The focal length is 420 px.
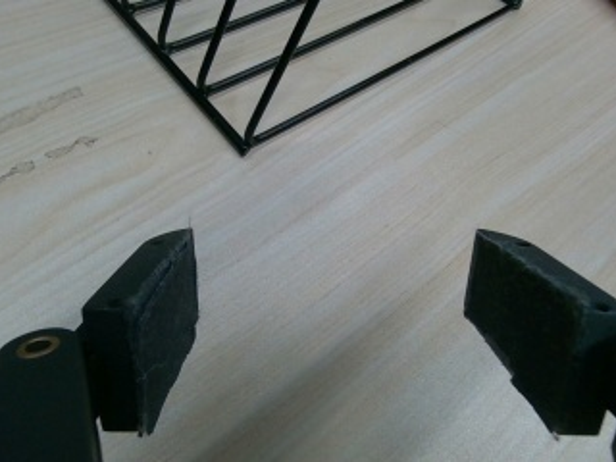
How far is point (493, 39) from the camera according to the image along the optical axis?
225 millimetres

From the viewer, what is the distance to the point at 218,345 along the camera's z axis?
0.430 feet

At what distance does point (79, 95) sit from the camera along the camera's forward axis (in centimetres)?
16.9

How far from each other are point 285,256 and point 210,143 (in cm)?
5.8

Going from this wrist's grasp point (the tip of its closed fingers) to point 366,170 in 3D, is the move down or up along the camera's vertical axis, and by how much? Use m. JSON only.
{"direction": "up", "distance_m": 0.032}

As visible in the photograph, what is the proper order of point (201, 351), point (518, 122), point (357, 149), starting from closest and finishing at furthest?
point (201, 351)
point (357, 149)
point (518, 122)

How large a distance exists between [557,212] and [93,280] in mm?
179

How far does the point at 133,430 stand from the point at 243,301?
70 mm

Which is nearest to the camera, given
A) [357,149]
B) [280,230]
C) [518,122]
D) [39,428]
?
[39,428]

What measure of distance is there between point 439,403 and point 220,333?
0.07 m

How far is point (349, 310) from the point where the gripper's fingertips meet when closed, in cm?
3.5

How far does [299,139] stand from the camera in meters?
0.17

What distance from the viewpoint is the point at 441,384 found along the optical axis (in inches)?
5.32

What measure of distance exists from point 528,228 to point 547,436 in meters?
0.08

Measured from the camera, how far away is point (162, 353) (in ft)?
0.25

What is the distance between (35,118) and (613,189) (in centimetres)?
24.3

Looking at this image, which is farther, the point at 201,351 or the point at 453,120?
the point at 453,120

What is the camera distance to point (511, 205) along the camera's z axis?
0.569 feet

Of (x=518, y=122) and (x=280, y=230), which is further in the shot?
(x=518, y=122)

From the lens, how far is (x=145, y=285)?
7.1cm

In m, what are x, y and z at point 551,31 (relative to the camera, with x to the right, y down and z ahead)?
(0.136, -0.112, 0.236)

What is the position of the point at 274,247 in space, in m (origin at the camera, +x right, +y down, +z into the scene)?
(-0.012, 0.006, 0.150)

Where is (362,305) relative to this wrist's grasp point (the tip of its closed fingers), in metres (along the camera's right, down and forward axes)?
(0.012, 0.018, 0.030)

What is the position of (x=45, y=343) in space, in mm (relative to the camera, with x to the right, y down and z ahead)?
(-42, 18, 64)

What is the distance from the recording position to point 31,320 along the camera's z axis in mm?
127

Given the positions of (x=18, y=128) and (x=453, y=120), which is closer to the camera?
(x=18, y=128)

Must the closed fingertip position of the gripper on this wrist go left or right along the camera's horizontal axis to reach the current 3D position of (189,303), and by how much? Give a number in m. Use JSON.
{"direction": "left", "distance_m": 0.032}
